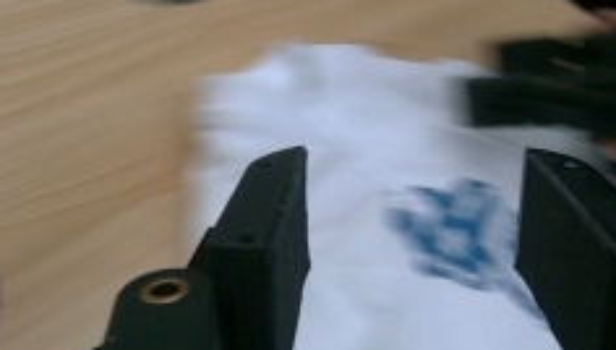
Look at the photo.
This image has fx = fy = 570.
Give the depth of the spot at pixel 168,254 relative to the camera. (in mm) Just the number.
202
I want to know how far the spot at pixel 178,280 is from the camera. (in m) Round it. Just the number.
0.07
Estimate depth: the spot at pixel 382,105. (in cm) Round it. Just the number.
27
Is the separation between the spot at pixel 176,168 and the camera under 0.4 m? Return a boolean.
True
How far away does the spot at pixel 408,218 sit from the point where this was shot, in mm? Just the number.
236
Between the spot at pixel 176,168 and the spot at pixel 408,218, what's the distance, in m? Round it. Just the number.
0.10
